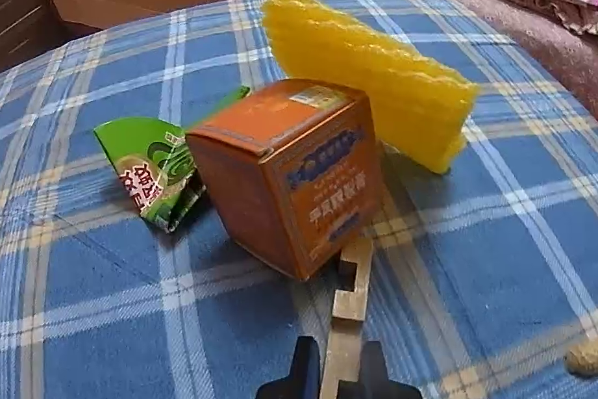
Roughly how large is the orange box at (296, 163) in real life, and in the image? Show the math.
True span ≈ 6.0 cm
Edges: (260, 88), (340, 251)
Apparent span = sqrt((340 - 260)^2 + (251 - 88)^2) = 182 px
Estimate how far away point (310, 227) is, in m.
0.118
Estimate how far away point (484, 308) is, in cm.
14.2
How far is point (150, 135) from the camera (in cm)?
16.4
